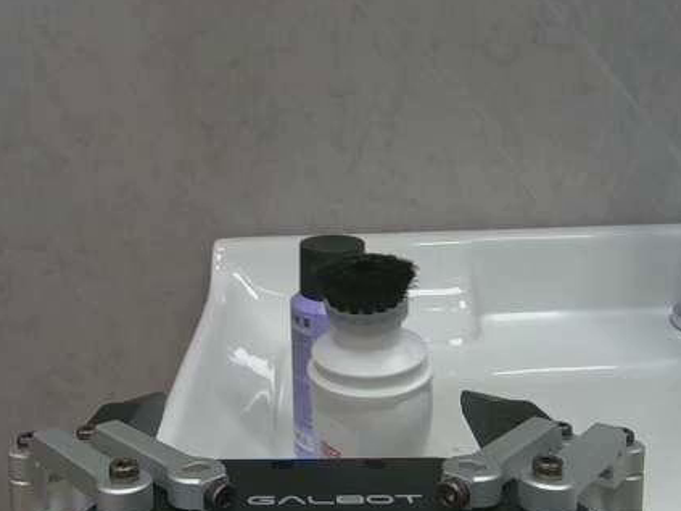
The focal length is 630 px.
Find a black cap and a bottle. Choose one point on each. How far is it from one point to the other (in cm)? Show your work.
Black cap: pixel (319, 250), depth ≈ 31.3 cm
Bottle: pixel (369, 369), depth ≈ 19.6 cm
Offset in the image plane ≈ 3.9 cm
Depth offset = 31.3 − 19.6 = 11.7 cm
Total distance = √(offset in the image plane² + depth offset²) = √(3.9² + 11.7²) = 12.3 cm
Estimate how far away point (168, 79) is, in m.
0.513
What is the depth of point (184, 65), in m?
0.510
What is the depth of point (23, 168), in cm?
53.7
